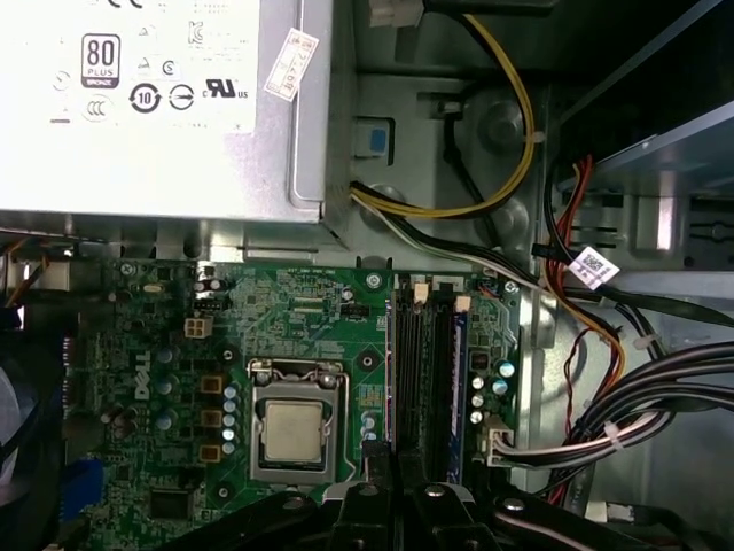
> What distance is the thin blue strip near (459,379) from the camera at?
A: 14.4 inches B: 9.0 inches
B: 9.0 inches
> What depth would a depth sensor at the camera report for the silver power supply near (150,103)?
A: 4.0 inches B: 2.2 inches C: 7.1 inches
A: 4.0 inches
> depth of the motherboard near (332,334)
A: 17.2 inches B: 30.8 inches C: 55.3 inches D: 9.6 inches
D: 9.6 inches
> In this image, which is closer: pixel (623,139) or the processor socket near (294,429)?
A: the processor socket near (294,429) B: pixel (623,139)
B: pixel (623,139)
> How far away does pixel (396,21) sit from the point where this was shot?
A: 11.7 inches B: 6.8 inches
B: 6.8 inches
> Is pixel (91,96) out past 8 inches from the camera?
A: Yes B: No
B: No
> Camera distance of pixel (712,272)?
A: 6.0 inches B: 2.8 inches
A: 6.0 inches
